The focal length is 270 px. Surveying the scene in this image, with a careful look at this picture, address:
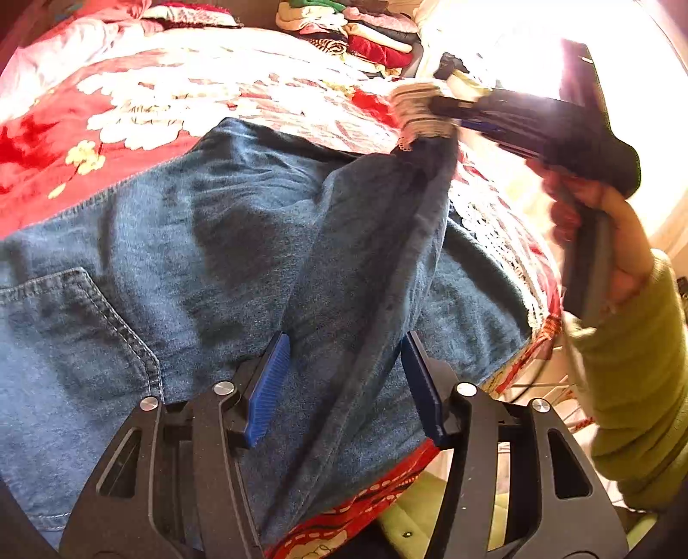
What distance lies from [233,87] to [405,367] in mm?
348

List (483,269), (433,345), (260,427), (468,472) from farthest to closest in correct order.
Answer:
(483,269) → (433,345) → (260,427) → (468,472)

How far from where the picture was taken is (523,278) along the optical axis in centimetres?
23.4

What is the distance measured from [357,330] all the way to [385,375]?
25mm

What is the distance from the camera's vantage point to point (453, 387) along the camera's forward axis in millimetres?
73

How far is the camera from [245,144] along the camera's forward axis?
0.510 feet

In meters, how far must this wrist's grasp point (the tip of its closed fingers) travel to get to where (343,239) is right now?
0.055

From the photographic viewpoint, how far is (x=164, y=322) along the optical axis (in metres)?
0.096

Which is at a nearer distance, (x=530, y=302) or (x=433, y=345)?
(x=433, y=345)

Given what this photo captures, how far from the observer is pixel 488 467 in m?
0.042

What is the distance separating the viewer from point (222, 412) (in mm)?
64

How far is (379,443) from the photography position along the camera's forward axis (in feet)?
0.348

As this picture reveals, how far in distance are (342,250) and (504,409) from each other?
106 mm

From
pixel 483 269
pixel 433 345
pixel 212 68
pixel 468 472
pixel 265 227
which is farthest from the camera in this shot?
pixel 212 68

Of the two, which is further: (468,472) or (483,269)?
(483,269)

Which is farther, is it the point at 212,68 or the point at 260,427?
the point at 212,68

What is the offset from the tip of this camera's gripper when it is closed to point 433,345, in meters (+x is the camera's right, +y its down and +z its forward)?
(0.056, 0.010, 0.024)

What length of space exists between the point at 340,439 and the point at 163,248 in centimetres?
12.0

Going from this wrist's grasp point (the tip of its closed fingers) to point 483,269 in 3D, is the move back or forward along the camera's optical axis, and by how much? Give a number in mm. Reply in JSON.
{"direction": "forward", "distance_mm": 75}

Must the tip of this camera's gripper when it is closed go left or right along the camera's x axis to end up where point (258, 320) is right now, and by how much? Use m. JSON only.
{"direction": "left", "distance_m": 0.037}

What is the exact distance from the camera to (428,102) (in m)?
0.157

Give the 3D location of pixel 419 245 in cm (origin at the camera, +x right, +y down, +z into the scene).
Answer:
(4.0, -1.5, 13.5)

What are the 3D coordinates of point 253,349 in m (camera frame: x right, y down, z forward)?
(-0.039, 0.033, 0.106)

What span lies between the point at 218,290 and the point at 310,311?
0.044 m

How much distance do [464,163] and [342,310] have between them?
41.5 centimetres

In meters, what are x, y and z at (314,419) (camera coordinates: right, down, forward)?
(-0.012, 0.061, 0.098)

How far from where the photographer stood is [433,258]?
5.66 inches
